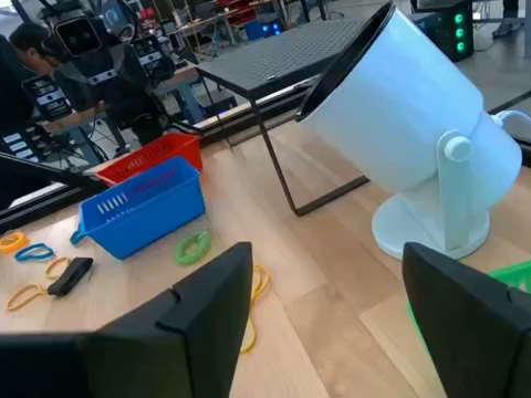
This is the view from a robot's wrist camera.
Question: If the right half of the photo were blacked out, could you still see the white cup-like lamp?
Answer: No

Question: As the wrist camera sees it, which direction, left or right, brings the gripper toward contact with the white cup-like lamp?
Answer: Right

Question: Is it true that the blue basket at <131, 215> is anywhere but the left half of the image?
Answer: No

